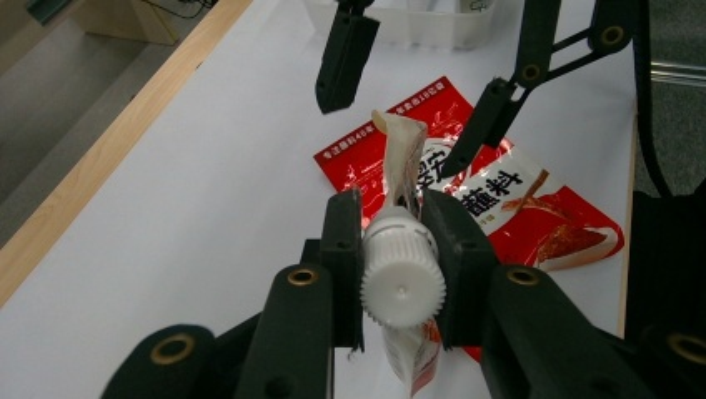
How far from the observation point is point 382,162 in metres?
0.341

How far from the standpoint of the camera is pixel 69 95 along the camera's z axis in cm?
151.8

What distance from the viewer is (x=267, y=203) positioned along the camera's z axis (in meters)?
0.350

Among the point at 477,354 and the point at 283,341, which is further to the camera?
the point at 477,354

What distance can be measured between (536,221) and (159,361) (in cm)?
27.5

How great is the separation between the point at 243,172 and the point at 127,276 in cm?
14.6

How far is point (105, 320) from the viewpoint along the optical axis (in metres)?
0.317

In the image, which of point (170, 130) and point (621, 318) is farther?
point (170, 130)

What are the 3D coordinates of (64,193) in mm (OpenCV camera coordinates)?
(-346, -7, 428)

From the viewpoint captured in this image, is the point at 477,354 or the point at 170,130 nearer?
the point at 477,354

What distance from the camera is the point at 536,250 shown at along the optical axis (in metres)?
0.260

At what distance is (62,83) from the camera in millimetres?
1569

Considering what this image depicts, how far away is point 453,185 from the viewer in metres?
0.323

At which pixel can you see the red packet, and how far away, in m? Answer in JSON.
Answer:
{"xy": [531, 206], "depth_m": 0.282}

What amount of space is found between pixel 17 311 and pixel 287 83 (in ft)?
1.150

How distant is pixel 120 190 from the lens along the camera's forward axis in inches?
15.33

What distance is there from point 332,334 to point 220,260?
0.293m

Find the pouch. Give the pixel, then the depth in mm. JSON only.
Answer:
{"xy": [403, 163], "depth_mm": 109}

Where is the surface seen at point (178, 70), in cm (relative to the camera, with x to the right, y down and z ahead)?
(-24.8, -18.3, 51.0)
